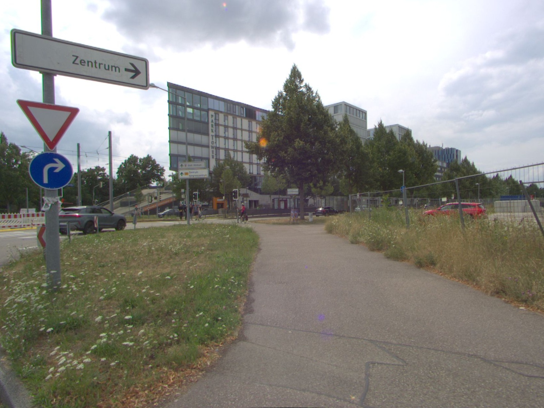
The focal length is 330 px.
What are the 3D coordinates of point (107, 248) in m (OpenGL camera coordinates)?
(-5.21, -1.37, -10.81)

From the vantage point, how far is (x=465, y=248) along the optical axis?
6.02 meters

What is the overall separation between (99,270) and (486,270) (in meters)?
7.27

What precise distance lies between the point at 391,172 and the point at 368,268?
4136cm

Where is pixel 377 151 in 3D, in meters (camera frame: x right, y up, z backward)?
(15.03, 7.18, -46.81)

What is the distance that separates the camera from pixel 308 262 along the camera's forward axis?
843cm

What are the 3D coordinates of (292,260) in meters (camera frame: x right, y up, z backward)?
(0.56, -1.47, -8.88)

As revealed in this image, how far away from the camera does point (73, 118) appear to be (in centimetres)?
585

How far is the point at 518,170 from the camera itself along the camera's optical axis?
5675mm

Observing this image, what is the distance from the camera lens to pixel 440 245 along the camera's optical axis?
7.48 metres

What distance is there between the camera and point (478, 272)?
5515 mm

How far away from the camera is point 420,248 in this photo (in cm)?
756

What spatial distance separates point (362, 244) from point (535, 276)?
23.2ft

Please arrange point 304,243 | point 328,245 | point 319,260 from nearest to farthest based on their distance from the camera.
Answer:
point 319,260, point 328,245, point 304,243

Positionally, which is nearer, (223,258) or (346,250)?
(223,258)

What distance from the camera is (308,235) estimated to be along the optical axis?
54.8 ft

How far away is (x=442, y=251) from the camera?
7370mm

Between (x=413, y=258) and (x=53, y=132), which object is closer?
(x=53, y=132)

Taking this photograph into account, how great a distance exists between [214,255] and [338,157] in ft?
82.0

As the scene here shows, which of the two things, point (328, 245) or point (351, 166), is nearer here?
point (328, 245)

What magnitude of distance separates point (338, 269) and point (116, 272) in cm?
463

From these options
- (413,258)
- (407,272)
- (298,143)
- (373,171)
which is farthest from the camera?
(373,171)

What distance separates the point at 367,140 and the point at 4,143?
53.5 m
